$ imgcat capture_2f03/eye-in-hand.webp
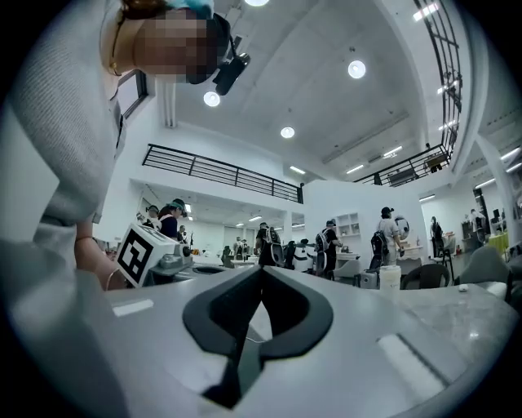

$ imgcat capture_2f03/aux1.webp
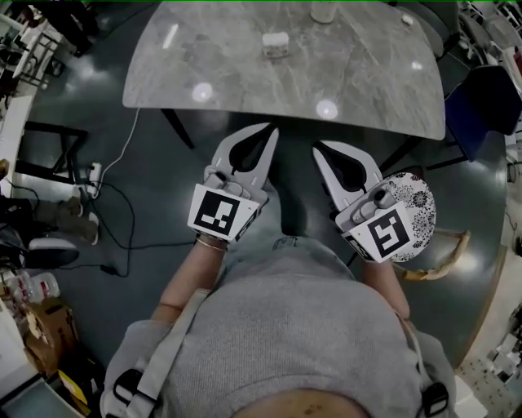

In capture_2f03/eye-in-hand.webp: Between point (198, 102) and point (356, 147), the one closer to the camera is point (198, 102).
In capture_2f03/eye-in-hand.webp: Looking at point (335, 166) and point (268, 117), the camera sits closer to point (268, 117).
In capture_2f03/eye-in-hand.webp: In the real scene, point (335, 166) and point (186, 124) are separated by 8.2 metres, point to point.
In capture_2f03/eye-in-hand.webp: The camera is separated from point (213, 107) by 4.0 metres.
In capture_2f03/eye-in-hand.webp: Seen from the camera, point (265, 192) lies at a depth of 4.8 metres.
